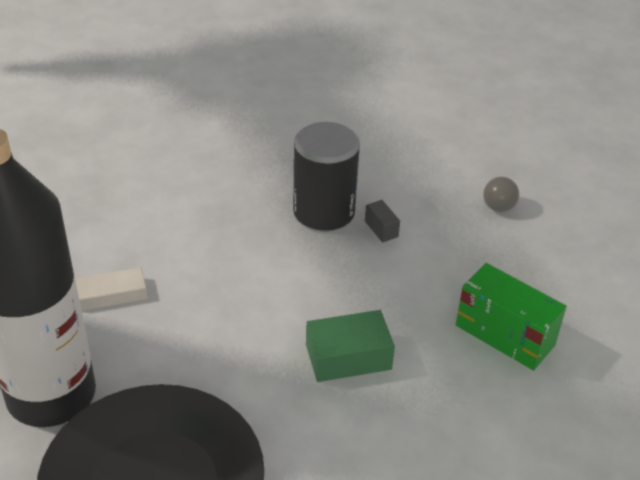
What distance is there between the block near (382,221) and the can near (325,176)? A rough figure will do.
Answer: 0.09m
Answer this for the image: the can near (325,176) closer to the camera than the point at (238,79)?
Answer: Yes
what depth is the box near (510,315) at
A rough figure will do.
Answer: 0.99m
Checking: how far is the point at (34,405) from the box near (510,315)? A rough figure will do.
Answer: 0.47m
